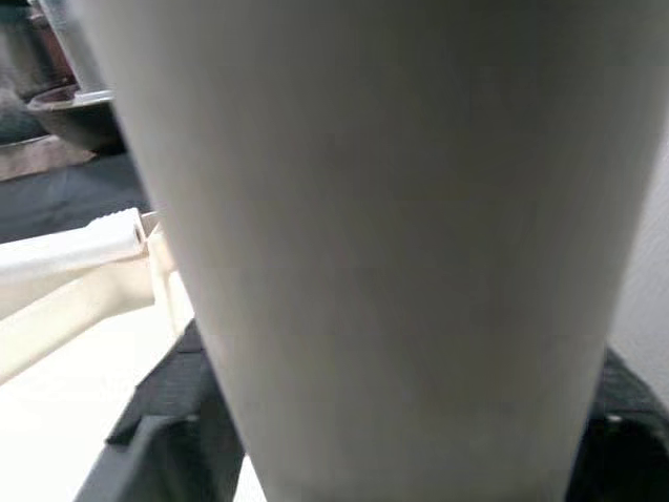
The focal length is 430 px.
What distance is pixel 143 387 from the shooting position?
0.214 feet

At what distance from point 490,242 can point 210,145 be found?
1.13 inches

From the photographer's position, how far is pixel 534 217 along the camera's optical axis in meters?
0.04

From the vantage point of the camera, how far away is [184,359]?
0.07m

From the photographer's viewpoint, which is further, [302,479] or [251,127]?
[302,479]

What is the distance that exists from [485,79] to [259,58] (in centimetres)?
1.9

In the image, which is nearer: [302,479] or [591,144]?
[591,144]

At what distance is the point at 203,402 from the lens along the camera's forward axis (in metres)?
0.06

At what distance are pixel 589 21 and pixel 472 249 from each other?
0.82 inches

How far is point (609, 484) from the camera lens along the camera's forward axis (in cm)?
6.1

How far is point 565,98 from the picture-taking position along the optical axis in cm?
3.6

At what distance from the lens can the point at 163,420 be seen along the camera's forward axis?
0.06m

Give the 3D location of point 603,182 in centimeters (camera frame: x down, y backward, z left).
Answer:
(-0.7, -4.1, -2.6)

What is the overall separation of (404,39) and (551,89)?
0.01 m

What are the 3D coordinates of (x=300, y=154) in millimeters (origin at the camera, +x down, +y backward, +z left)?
(-9, -39, 3)

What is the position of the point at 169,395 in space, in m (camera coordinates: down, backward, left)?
(0.021, -0.063, 0.024)

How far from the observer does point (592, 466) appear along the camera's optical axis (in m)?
0.06

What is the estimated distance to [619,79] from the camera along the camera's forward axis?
3.7cm

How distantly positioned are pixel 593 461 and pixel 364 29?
2.53 inches
